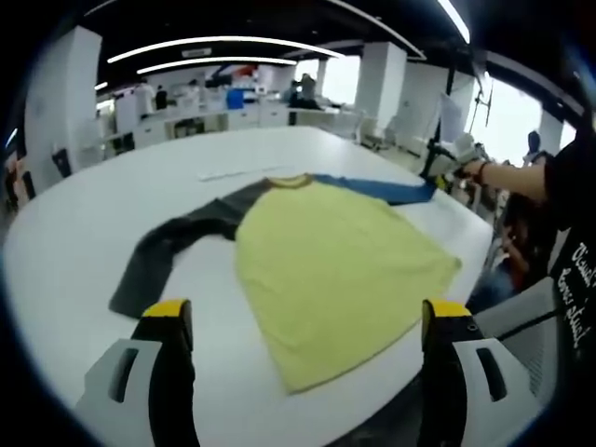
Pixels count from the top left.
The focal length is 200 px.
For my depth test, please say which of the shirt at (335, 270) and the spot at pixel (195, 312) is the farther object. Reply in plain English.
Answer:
As for the shirt at (335, 270) and the spot at pixel (195, 312), the farther away is the shirt at (335, 270).
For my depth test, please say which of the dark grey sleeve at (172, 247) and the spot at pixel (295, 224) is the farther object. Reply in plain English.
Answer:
As for the dark grey sleeve at (172, 247) and the spot at pixel (295, 224), the farther away is the spot at pixel (295, 224).
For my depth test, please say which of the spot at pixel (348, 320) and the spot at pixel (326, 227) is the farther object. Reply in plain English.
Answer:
As for the spot at pixel (348, 320) and the spot at pixel (326, 227), the farther away is the spot at pixel (326, 227).
